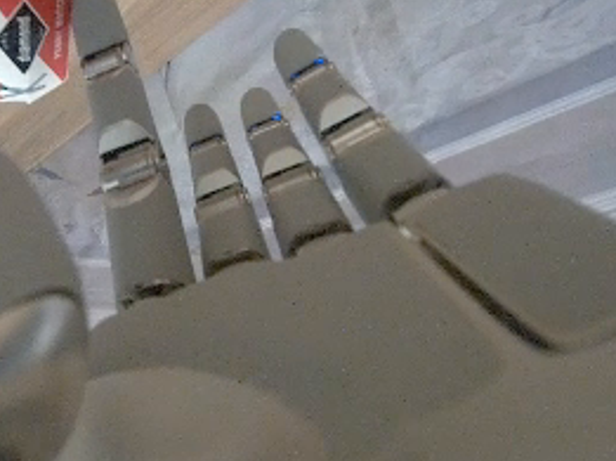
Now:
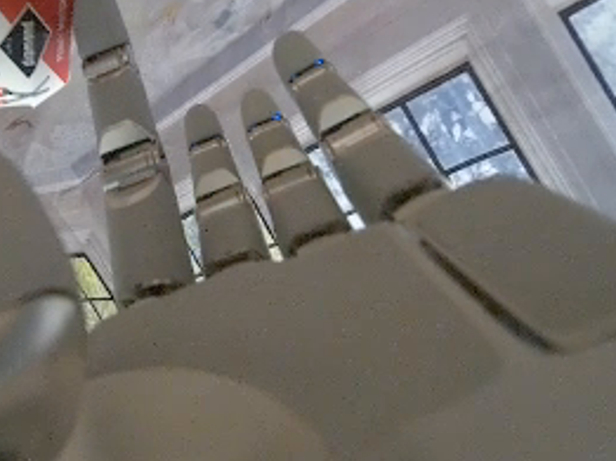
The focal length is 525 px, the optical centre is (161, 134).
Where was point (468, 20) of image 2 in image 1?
out of view
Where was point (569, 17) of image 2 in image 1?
out of view
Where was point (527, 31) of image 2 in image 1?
out of view
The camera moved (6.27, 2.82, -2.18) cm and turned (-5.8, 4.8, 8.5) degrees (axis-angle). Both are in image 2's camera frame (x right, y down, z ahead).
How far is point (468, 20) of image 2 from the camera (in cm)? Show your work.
Same point in image 1: out of view, so can't triangulate
Estimated depth ≈ 40.1 cm
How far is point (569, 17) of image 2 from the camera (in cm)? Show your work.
Same point in image 1: out of view, so can't triangulate
Estimated depth ≈ 37.0 cm
